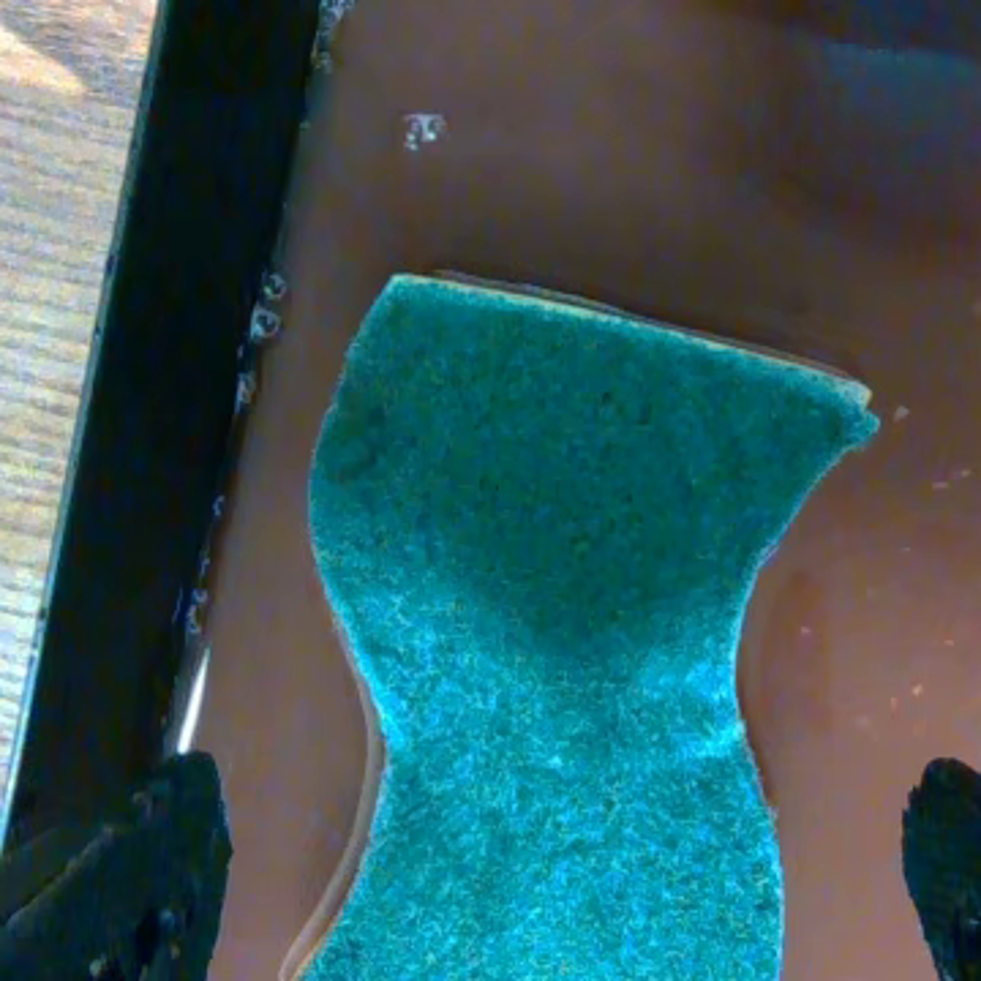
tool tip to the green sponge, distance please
About 1.8 in

